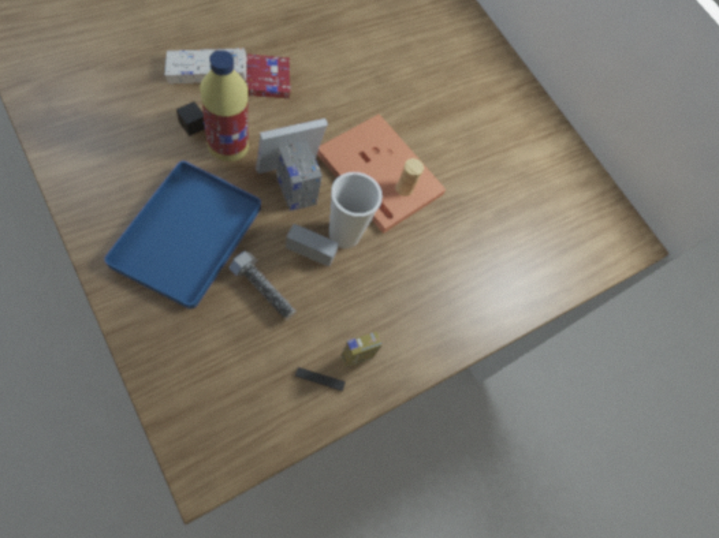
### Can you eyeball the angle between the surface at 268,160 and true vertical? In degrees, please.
10°

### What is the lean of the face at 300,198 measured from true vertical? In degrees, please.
0°

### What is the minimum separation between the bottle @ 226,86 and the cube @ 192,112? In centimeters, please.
1 cm

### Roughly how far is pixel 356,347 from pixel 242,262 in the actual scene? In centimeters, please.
19 cm

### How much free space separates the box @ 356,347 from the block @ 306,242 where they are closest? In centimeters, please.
13 cm

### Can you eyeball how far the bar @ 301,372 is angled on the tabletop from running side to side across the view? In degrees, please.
16°

